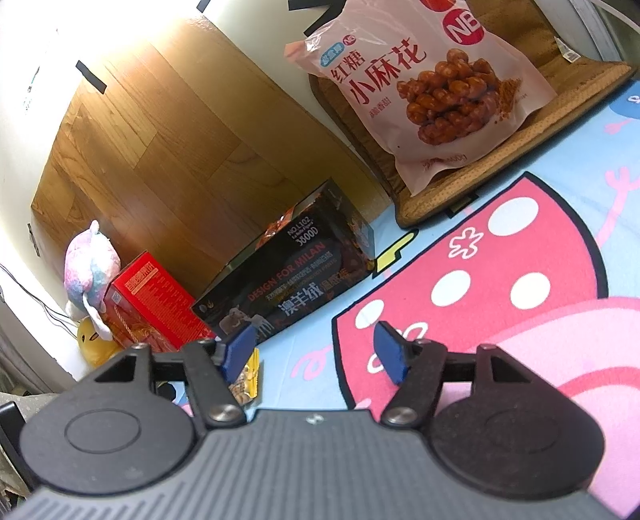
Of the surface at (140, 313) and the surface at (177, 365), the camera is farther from the surface at (140, 313).
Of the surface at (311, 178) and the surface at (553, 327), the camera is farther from the surface at (311, 178).
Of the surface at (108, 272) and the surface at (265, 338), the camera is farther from the surface at (108, 272).
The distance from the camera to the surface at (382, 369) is 164 mm.
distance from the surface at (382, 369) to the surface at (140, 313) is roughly 401 mm
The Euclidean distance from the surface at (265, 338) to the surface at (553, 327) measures 287 mm.
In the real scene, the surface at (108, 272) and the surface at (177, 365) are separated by 504 mm, point to point.
